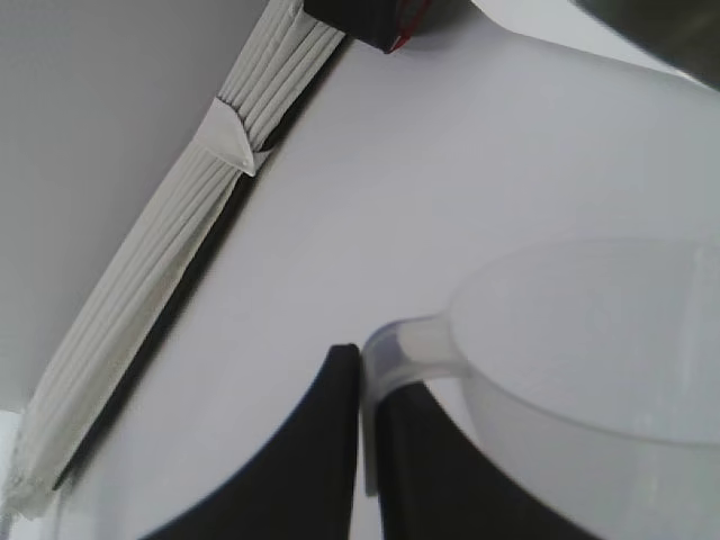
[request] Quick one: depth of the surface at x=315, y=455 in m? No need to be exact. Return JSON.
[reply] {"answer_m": 0.08}
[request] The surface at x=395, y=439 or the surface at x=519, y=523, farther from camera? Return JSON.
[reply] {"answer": "surface at x=395, y=439"}
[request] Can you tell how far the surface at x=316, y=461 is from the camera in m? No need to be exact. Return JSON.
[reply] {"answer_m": 0.08}
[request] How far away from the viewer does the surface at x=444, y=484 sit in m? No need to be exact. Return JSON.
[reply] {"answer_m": 0.07}
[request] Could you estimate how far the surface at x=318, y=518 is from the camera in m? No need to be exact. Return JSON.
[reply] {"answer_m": 0.06}
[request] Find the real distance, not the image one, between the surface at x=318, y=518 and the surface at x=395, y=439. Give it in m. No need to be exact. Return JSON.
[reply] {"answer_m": 0.02}
